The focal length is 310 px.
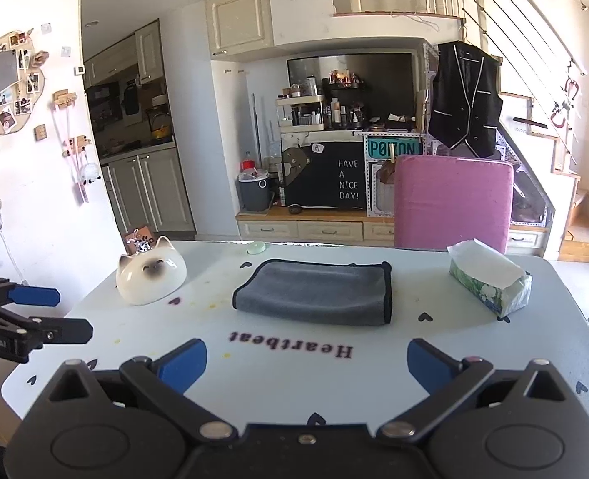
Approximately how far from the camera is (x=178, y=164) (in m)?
2.42

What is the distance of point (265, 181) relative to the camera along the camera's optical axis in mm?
2386

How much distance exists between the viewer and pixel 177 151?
235.9 centimetres

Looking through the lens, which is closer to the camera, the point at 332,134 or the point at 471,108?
the point at 471,108

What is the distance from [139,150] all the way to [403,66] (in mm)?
2296

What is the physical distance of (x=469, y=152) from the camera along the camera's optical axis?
1.70 m

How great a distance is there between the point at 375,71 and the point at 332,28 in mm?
612

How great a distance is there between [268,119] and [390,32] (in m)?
1.30

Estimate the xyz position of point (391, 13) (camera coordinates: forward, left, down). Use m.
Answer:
(1.450, -0.560, -1.395)

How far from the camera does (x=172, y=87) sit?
208.7cm

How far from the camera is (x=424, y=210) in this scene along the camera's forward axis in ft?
5.69

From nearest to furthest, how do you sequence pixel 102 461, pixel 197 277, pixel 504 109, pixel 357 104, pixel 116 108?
pixel 102 461 < pixel 197 277 < pixel 504 109 < pixel 357 104 < pixel 116 108

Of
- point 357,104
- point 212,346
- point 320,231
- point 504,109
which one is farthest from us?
point 320,231

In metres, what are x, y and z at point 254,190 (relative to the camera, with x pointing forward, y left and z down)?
(2.400, 0.316, -0.384)

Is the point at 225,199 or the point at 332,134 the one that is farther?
the point at 225,199

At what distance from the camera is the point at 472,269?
0.53 meters

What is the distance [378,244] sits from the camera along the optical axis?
2.21 metres

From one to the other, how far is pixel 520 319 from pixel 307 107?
1993mm

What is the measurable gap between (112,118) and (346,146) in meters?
2.64

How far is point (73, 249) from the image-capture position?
43.84 inches

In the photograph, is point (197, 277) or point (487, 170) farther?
point (487, 170)

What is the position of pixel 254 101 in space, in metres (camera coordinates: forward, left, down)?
(2.449, 0.350, -1.184)

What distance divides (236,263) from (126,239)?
0.935 ft
